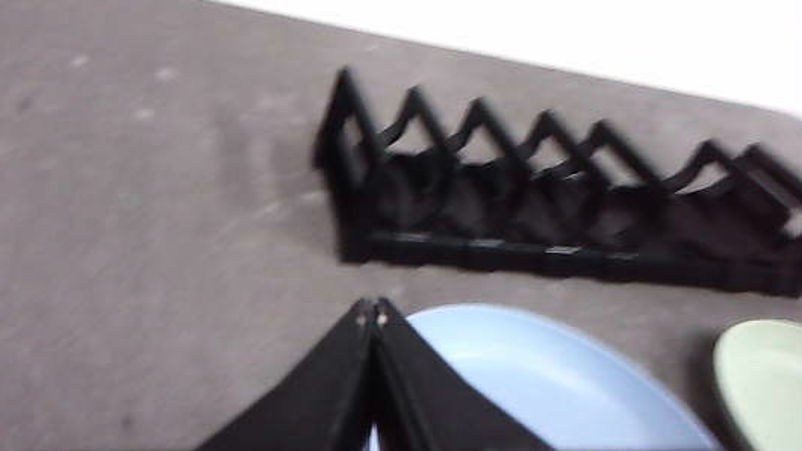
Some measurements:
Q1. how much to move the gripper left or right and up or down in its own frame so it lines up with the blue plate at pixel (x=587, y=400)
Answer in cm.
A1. right: 11.5, down: 16.8

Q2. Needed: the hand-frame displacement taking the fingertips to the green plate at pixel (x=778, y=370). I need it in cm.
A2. right: 26.7, down: 20.4, forward: 27.7

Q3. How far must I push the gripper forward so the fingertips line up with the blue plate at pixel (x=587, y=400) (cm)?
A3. 20.0

